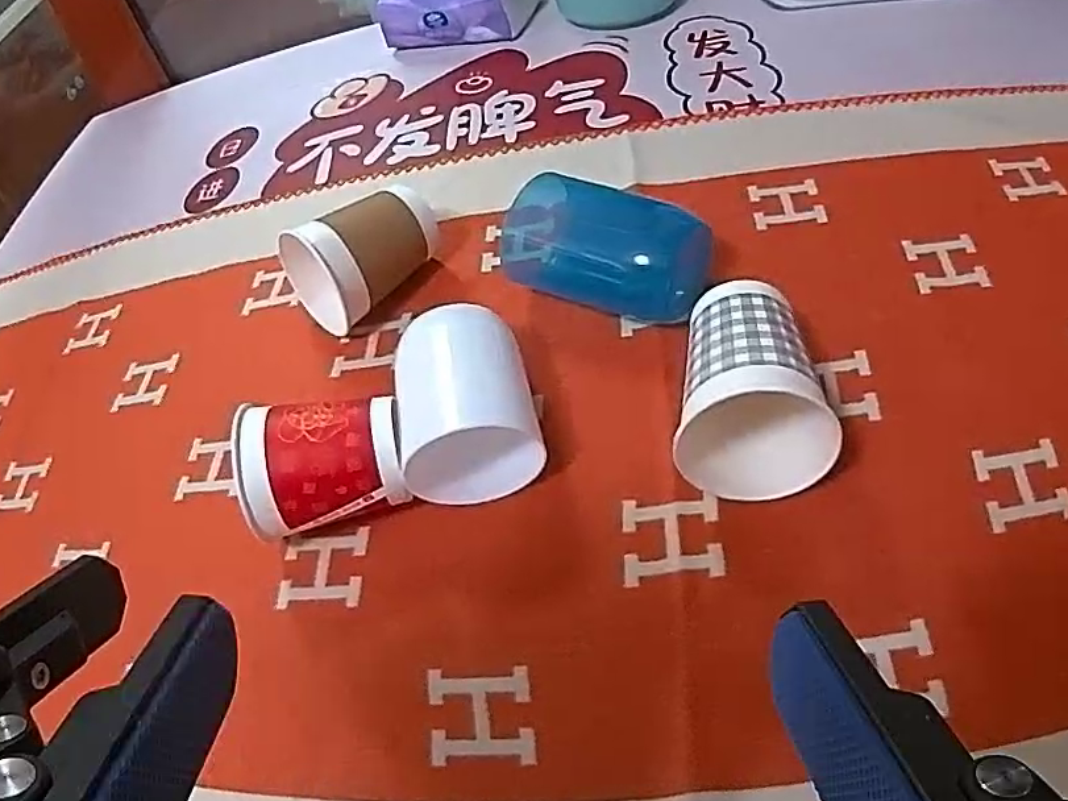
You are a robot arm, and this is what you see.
When painting this scene from back to front, would the brown cup at <360, 253> be painted after the checked cup at <752, 385>?
Answer:
no
If you numbered the brown cup at <360, 253> and the blue plastic cup at <607, 244> from left to right, which would get number 1: the brown cup at <360, 253> or the blue plastic cup at <607, 244>?
Answer:
the brown cup
Stretching a string straight from the camera to each, which of the brown cup at <360, 253> or the checked cup at <752, 385> needs less string?
Answer:
the checked cup
With a dark bar growing down from the image's top, would the blue plastic cup at <607, 244> stay uncovered longer than the red cup at <324, 464>?
Answer:
no
Along the image's horizontal, which way should someone push the checked cup at <752, 385> to move it toward the brown cup at <360, 253>, right or left?
Answer:
left
A gripper sweeps horizontally across the image from the left edge to the right edge. Which does it pass first, the blue plastic cup at <607, 244> or the red cup at <324, 464>?
Answer:
the red cup
